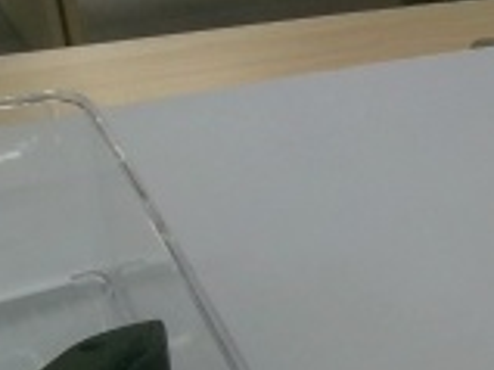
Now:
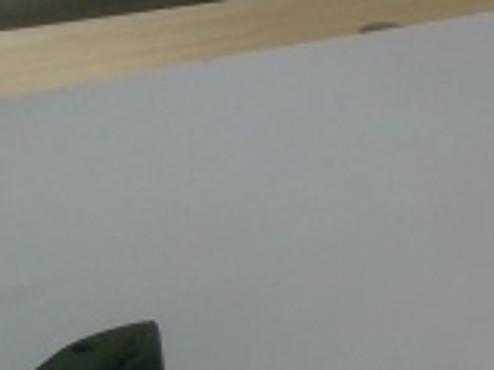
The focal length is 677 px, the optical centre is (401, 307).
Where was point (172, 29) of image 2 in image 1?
[299, 40]
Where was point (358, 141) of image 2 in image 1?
[478, 150]
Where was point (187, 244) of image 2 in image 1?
[329, 237]
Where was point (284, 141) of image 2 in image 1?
[410, 147]
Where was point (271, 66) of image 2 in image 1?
[395, 78]
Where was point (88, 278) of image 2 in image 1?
[245, 263]
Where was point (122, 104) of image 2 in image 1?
[265, 108]
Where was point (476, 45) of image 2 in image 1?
out of view
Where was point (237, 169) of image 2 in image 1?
[370, 171]
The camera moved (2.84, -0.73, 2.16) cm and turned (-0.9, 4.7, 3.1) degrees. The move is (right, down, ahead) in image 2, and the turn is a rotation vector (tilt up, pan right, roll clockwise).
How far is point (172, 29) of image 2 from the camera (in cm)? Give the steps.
Match in image 1: (299, 40)
Lens distortion: small
With the camera's turn undone = (299, 40) rotated by (0.9, -4.7, -3.1) degrees = (226, 31)
Shift in x = 226 − 172 = 54 px
Pixels from centre = 226 − 401 = -175 px
Depth = (focal length × move right − pixels from centre × move ahead) ÷ shift = (677 × 2.84 − (-175) × 2.16) ÷ 54 = (1922.68 − (-378)) ÷ 54 = 2300.68 ÷ 54 = 42.6 cm
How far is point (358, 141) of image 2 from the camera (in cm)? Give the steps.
Match in image 1: (478, 150)
Lens distortion: small
With the camera's turn undone = (478, 150) rotated by (0.9, -4.7, -3.1) degrees = (413, 137)
Shift in x = 413 − 358 = 55 px
Pixels from centre = 413 − 401 = 12 px
Depth = (focal length × move right − pixels from centre × move ahead) ÷ shift = (677 × 2.84 − 12 × 2.16) ÷ 55 = (1922.68 − 25.92) ÷ 55 = 1896.76 ÷ 55 = 34.5 cm
